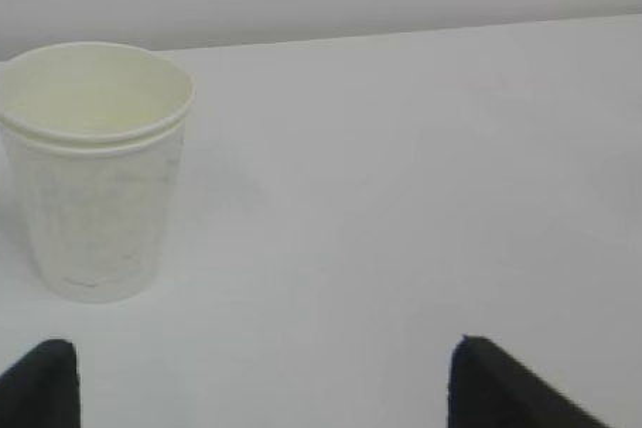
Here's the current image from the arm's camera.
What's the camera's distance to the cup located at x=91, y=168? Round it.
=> 23 cm
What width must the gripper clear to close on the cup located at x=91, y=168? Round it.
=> 6 cm
